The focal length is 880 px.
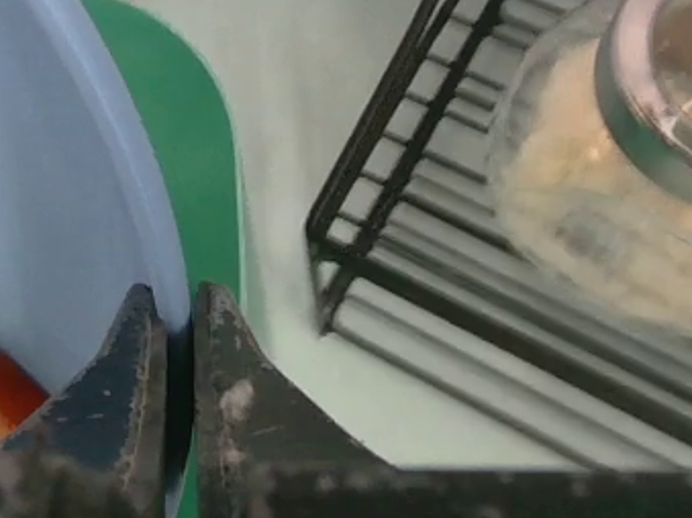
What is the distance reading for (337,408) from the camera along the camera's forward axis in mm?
437

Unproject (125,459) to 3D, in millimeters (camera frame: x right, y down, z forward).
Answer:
(-20, 18, 77)

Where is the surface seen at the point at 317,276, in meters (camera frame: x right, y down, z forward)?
(-0.016, 0.008, 0.441)

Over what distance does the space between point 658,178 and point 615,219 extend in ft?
0.10

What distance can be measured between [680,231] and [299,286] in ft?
0.77

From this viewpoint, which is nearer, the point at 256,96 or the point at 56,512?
the point at 56,512

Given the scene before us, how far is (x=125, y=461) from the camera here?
76mm

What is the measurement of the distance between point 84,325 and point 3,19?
0.06 m

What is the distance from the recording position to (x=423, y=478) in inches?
1.43

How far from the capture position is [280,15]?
0.50 m

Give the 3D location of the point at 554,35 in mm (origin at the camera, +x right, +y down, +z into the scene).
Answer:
(60, -67, 273)

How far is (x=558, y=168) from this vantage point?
0.26m

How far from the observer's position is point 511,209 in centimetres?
28.5

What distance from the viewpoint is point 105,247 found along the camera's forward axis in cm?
14.2

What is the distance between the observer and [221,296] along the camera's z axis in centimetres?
13.3

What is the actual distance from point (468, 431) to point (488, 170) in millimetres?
180

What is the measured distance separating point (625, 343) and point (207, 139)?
11.60 inches

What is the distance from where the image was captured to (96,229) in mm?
142

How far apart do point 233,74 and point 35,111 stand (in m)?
0.36
